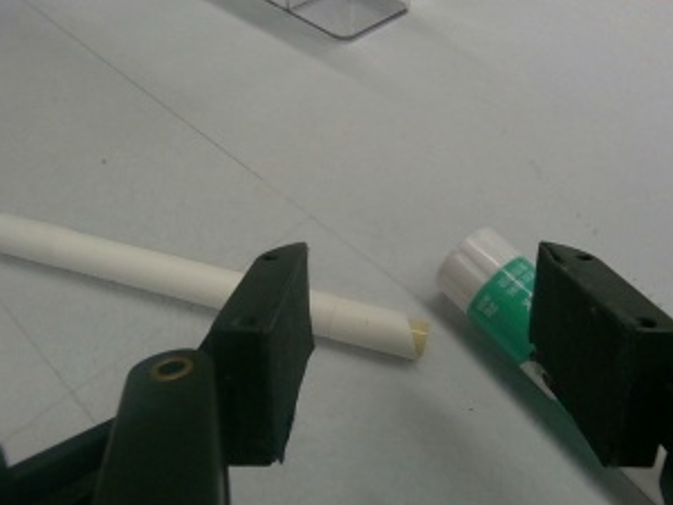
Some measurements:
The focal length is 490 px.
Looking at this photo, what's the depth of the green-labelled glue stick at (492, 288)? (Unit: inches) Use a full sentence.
The depth of the green-labelled glue stick at (492, 288) is 5.4 inches.

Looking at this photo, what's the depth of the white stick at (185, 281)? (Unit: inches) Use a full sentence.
The depth of the white stick at (185, 281) is 6.0 inches.

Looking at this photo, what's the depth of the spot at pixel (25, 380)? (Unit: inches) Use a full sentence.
The depth of the spot at pixel (25, 380) is 5.7 inches.

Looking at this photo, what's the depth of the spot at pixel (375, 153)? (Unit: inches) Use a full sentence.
The depth of the spot at pixel (375, 153) is 8.0 inches.

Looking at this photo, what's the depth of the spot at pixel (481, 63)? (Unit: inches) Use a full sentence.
The depth of the spot at pixel (481, 63) is 9.7 inches.

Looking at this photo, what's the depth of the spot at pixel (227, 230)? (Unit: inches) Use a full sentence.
The depth of the spot at pixel (227, 230) is 7.0 inches.

